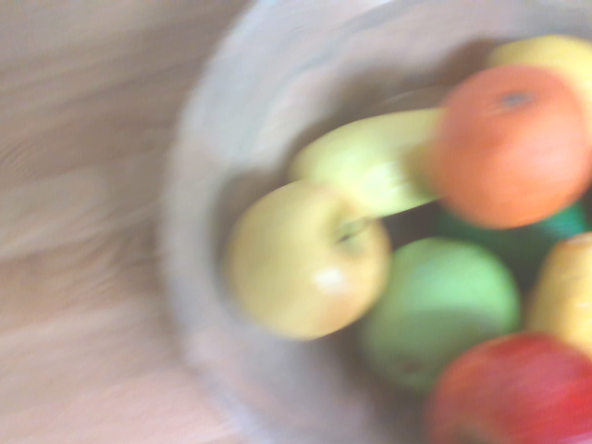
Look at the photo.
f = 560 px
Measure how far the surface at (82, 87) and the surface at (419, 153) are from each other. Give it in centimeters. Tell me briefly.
Measured point to point, the surface at (82, 87) and the surface at (419, 153) are 27 cm apart.
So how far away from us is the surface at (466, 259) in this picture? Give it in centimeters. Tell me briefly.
Along the camera's viewing axis, the surface at (466, 259) is 30 cm out.
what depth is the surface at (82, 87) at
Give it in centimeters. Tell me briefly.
The surface at (82, 87) lies at roughly 43 cm from the camera.
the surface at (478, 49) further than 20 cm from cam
yes
